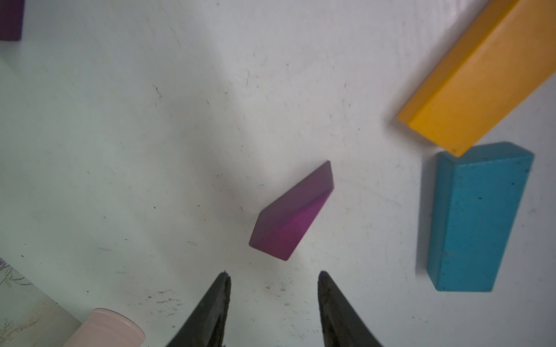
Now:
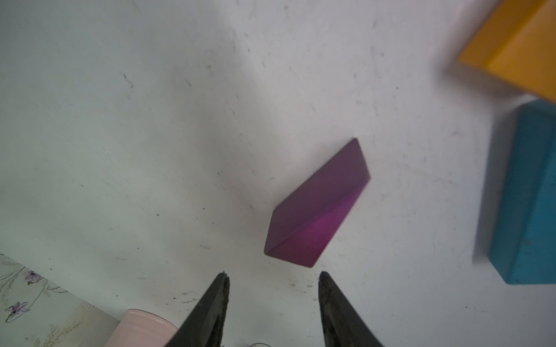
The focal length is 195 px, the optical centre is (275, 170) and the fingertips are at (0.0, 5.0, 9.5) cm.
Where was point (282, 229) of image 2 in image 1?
[266, 226]
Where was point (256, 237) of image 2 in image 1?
[241, 237]
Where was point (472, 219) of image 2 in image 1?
[413, 236]
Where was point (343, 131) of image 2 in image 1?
[320, 154]
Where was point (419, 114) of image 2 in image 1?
[373, 149]
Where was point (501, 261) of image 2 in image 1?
[433, 272]
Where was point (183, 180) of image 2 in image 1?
[185, 178]
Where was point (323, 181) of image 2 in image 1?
[302, 190]
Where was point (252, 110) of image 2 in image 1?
[253, 129]
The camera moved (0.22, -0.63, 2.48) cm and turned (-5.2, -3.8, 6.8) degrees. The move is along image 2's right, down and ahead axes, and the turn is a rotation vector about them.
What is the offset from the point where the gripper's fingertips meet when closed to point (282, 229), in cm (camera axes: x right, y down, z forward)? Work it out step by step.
Same point in image 1: (266, 226)
Lens distortion: small
Corrected for the turn = (266, 226) rotated by (5.2, 3.8, -6.8) degrees = (284, 207)
Shift in y = 207 - 229 = -22 px
Pixels from centre = 207 - 170 = 37 px
Depth = (focal length * move down - pixels from centre * move ahead) / shift = (195 * (-0.63) - 37 * 2.48) / (-22) = (-122.85 - 91.76) / (-22) = -214.61 / (-22) = 9.8 cm
Right of the camera ≈ 0.4 cm
Down from the camera ≈ 2.7 cm
Offset = (right, down, depth) - fingertips = (0.4, 2.7, 9.8) - (0.0, 5.0, 9.5) = (0.4, -2.3, 0.3) cm
Between the fingers? no
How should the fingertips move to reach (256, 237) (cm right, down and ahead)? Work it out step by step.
Same point in image 1: (241, 237)
Lens distortion: small
Corrected for the turn = (241, 237) rotated by (5.2, 3.8, -6.8) degrees = (262, 220)
Shift in y = 220 - 237 = -17 px
Pixels from centre = 220 - 170 = 50 px
Depth = (focal length * move down - pixels from centre * move ahead) / shift = (195 * (-0.63) - 50 * 2.48) / (-17) = (-122.85 - 124) / (-17) = -246.85 / (-17) = 14.5 cm
Right of the camera ≈ -1.4 cm
Down from the camera ≈ 4.7 cm
Offset = (right, down, depth) - fingertips = (-1.4, 4.7, 14.5) - (0.0, 5.0, 9.5) = (-1.4, -0.3, 5.0) cm
Between the fingers? no
